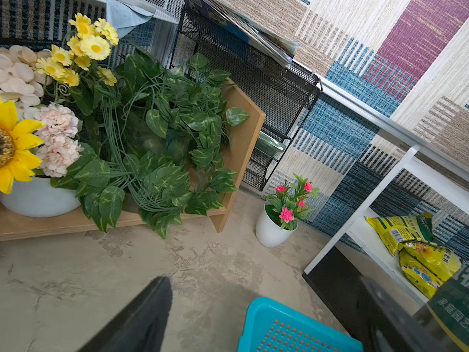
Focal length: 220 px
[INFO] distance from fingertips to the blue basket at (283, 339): 32 centimeters
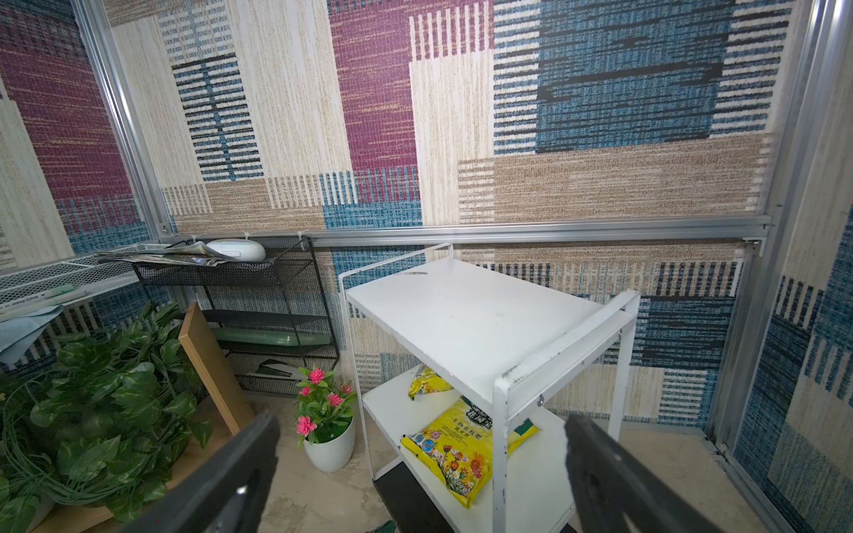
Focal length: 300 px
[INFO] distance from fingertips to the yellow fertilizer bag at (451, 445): 33 centimeters
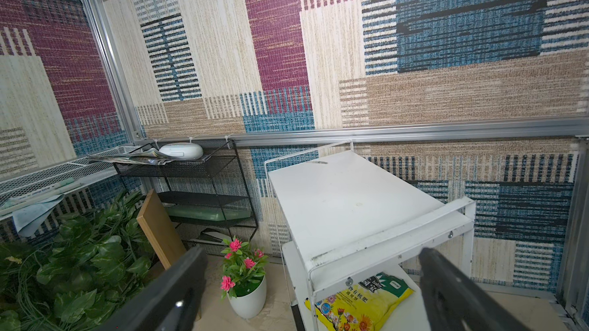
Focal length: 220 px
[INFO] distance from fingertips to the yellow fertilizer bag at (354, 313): 32 centimeters
